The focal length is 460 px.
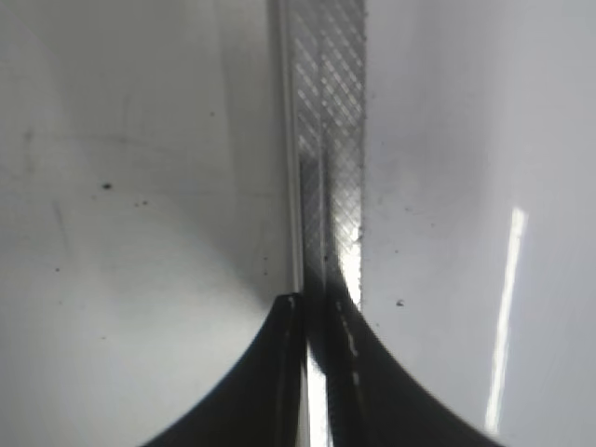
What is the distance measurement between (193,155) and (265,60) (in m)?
0.03

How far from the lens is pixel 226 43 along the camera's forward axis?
3.68 inches

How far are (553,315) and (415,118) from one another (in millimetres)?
73

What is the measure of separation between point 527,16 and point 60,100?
0.10 meters

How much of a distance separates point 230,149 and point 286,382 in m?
0.05

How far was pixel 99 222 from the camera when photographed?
0.356 ft

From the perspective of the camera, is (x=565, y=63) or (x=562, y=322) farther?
(x=562, y=322)

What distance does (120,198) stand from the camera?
0.11 meters

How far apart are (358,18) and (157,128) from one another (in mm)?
49

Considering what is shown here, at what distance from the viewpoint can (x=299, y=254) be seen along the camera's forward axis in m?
0.11

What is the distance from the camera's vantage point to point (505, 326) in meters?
0.13

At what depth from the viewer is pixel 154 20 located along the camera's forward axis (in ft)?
0.31

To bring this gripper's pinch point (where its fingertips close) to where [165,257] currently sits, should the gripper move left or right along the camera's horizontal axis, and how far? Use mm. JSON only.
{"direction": "left", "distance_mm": 36}

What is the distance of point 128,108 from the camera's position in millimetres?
100

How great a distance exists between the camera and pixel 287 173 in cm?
10.5

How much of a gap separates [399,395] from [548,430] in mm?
111

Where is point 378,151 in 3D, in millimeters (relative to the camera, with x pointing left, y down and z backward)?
(-19, -13, -108)

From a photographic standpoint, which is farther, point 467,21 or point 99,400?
point 99,400

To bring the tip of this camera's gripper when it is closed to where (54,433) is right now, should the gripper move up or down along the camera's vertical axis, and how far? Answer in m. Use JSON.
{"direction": "down", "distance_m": 0.027}

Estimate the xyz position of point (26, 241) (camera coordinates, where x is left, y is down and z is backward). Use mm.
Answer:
(63, 8, -108)

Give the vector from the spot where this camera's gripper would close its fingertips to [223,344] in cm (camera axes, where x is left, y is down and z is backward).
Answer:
(2.3, 0.2, -0.6)

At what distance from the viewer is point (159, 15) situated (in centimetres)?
9.5

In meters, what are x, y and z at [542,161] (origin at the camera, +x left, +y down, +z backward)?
(-0.059, -0.011, -0.112)

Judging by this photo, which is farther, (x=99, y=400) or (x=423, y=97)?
(x=99, y=400)

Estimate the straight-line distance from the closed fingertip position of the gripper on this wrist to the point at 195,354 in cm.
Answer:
3.2
